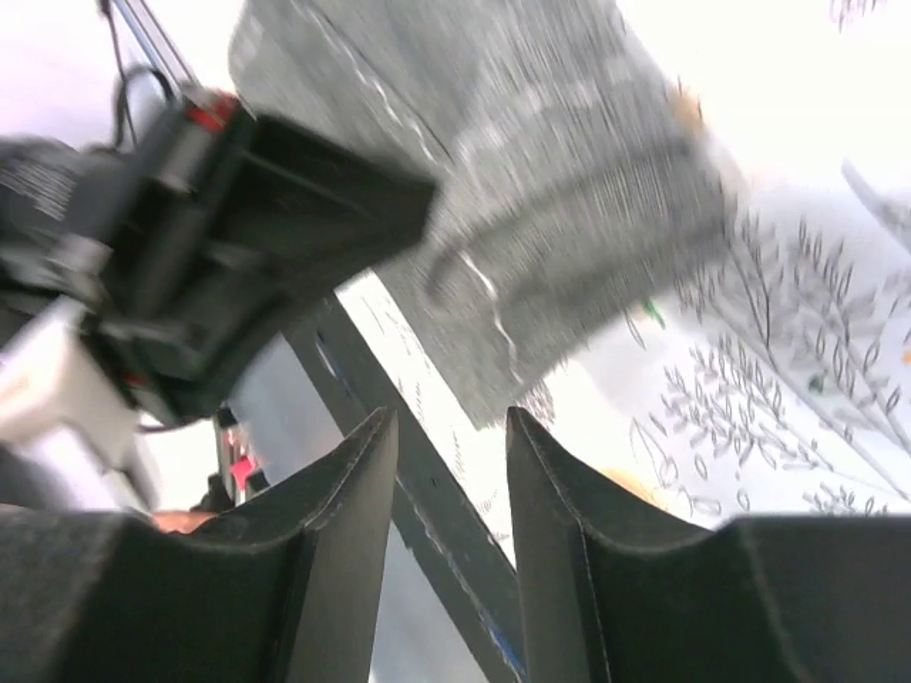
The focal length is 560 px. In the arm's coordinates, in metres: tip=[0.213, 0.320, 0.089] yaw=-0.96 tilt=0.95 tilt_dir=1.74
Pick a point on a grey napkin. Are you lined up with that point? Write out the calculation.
Grey napkin: pixel (463, 91)
Spot straight below the gripper: (623, 337)
Gap right in the picture: about -0.072 m
Gap up in the picture: about 0.071 m
Picture right, in the arm's axes = (cos(yaw), sin(yaw)) = (cos(-0.96), sin(-0.96)) = (0.574, -0.819)
Picture up, in the arm's axes = (-sin(yaw), cos(yaw)) = (0.819, 0.574)
Move = gap right * picture right + gap up * picture up = -0.072 * (0.574, -0.819) + 0.071 * (0.819, 0.574) = (0.017, 0.100) m
Target = tip + move = (0.213, 0.320) + (0.017, 0.100) = (0.230, 0.420) m
Length of the move = sqrt(0.017^2 + 0.100^2) = 0.101 m
Lined up (within 0.02 m)? 0.101 >= 0.02, so no
